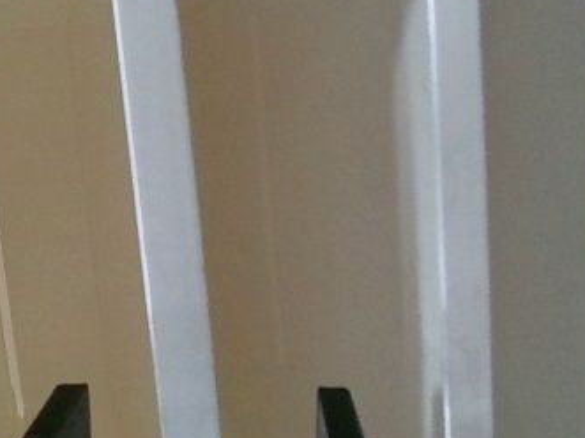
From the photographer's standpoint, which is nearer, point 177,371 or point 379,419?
point 177,371

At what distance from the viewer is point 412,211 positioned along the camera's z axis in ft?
0.552

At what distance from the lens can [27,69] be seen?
43.7 cm

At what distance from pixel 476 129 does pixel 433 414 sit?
7.0 cm

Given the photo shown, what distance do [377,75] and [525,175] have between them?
0.263 feet

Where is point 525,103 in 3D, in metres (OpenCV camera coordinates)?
(0.074, -0.037, 0.224)

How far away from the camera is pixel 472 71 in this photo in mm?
153

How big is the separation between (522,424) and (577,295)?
59 mm

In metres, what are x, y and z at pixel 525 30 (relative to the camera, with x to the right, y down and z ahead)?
(0.073, -0.059, 0.217)

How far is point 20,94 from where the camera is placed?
440 mm

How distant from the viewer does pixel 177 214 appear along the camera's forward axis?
128mm

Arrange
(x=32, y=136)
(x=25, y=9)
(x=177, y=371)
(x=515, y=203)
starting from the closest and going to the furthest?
(x=177, y=371) → (x=515, y=203) → (x=25, y=9) → (x=32, y=136)

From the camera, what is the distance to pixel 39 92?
0.444m

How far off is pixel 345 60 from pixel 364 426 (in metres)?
0.111

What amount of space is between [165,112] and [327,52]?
3.65 inches

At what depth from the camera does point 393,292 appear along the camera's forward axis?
7.25 inches

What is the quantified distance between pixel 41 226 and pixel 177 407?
0.364 meters

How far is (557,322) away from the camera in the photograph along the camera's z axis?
0.230m

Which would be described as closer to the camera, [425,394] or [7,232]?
[425,394]

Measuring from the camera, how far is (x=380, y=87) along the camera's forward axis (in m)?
0.175

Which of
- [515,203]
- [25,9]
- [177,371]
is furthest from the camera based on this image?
[25,9]

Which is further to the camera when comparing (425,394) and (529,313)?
(529,313)

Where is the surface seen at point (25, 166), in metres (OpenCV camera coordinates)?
(-0.182, -0.036, 0.453)
